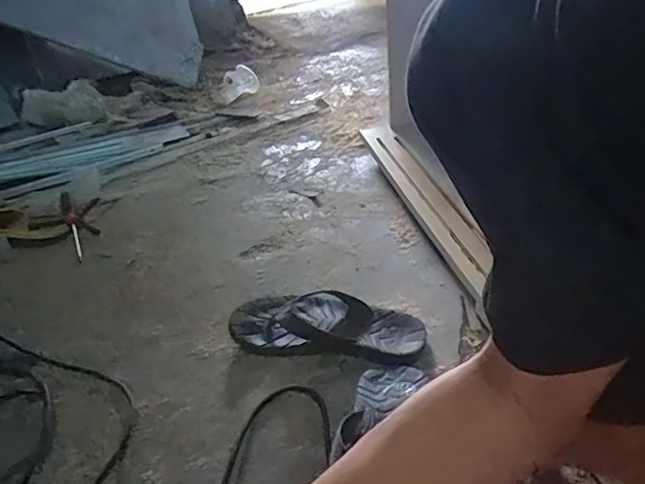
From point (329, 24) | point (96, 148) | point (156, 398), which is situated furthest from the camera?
point (329, 24)

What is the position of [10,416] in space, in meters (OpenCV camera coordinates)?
(-0.393, 0.219, 0.688)

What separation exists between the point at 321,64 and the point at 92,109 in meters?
0.823

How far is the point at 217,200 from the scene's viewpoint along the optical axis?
1.151 m

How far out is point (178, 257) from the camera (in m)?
0.971

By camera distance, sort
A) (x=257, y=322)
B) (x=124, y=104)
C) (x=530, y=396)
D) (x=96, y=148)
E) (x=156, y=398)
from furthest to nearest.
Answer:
(x=124, y=104)
(x=96, y=148)
(x=257, y=322)
(x=156, y=398)
(x=530, y=396)

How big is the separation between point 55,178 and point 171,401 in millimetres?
761

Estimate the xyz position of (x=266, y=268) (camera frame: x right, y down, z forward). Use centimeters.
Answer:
(-9.3, 4.5, 91.8)

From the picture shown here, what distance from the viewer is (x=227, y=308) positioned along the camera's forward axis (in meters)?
0.830

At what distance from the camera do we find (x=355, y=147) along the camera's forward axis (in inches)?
51.17

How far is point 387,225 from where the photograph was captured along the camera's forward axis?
3.256 ft

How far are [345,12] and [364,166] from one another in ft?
4.911

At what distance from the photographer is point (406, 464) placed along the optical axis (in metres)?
0.350

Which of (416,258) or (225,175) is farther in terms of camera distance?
(225,175)

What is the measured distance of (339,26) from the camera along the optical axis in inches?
91.58

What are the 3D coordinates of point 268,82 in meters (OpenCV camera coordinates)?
(-0.171, -0.504, 1.732)

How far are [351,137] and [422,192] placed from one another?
0.372 m

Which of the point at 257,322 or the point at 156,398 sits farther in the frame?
the point at 257,322

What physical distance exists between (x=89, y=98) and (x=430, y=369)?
4.448 ft

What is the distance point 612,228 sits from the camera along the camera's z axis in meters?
0.386

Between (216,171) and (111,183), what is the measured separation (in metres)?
0.237

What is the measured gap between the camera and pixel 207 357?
758 millimetres

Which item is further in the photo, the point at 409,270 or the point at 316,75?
the point at 316,75
